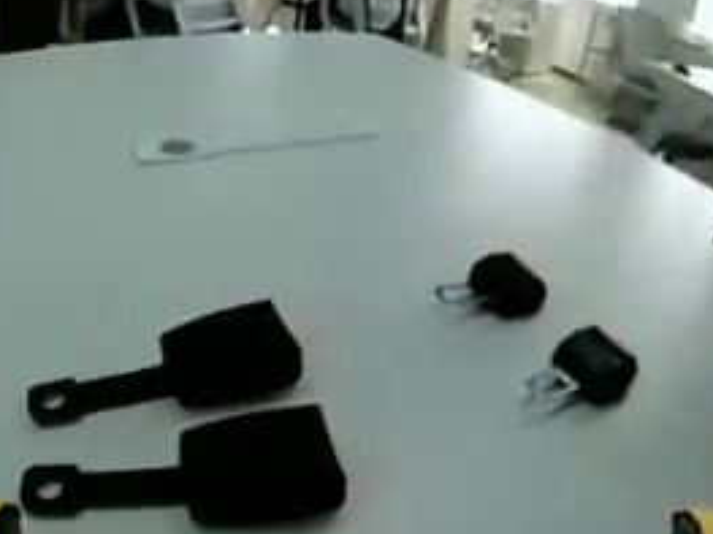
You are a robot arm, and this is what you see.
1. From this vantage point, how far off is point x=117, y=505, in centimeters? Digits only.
24.4
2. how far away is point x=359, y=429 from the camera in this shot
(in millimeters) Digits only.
314
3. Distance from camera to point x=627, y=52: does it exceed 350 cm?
No.
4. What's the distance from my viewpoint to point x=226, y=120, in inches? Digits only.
26.8
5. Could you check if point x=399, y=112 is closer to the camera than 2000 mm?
Yes.
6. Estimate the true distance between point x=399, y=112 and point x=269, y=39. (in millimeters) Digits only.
474
